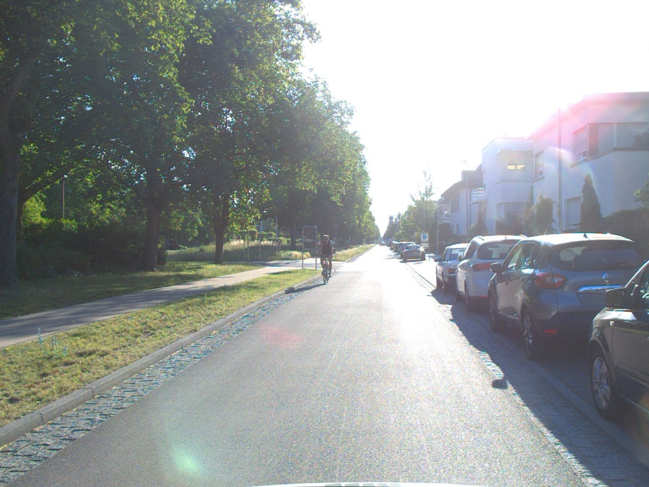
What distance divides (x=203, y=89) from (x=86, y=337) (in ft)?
48.0

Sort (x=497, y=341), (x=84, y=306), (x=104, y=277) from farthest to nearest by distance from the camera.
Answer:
(x=104, y=277)
(x=84, y=306)
(x=497, y=341)

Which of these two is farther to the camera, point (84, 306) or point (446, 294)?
point (446, 294)

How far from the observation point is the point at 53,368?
7699mm

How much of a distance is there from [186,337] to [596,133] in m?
25.0

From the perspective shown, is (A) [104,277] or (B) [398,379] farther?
(A) [104,277]

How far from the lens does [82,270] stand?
875 inches

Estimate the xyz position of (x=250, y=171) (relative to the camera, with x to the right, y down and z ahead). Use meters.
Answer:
(-3.84, -3.56, 34.30)

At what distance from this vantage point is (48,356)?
838cm

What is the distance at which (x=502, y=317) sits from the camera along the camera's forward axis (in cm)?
1084

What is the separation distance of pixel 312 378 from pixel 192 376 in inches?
54.8

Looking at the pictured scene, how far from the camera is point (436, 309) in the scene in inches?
561

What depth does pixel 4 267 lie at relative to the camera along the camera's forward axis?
15.3 m

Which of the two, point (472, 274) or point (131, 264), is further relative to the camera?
point (131, 264)

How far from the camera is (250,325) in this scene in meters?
11.9

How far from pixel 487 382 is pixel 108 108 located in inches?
705

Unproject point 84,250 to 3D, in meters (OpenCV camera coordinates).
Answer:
(-8.83, 0.23, 24.34)

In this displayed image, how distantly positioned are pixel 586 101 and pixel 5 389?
94.2ft

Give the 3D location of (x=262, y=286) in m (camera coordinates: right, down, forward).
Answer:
(-1.97, 1.29, 20.83)

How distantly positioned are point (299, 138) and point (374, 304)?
63.6 feet

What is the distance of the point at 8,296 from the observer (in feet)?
47.4

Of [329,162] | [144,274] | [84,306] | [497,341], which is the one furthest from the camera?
[329,162]

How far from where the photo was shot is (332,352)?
881 centimetres
